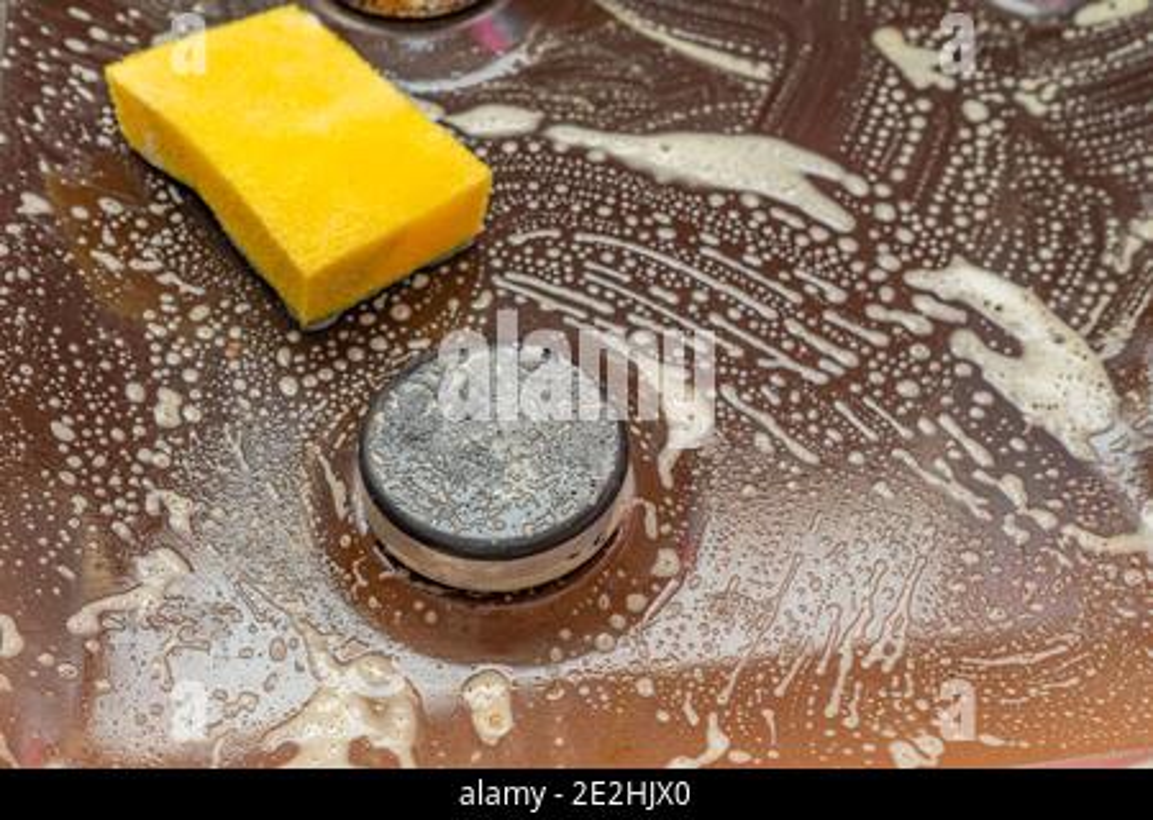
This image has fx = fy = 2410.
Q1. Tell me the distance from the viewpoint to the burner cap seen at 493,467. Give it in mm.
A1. About 697 millimetres.

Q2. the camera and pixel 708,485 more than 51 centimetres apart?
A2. Yes.

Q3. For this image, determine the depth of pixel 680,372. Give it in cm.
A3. The camera is 75.7 centimetres from pixel 680,372.

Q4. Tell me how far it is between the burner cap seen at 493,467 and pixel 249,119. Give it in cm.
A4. About 14.2 centimetres, straight-line.

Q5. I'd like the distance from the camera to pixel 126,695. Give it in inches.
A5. Looks like 26.6 inches.

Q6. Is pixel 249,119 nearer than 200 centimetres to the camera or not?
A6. Yes.

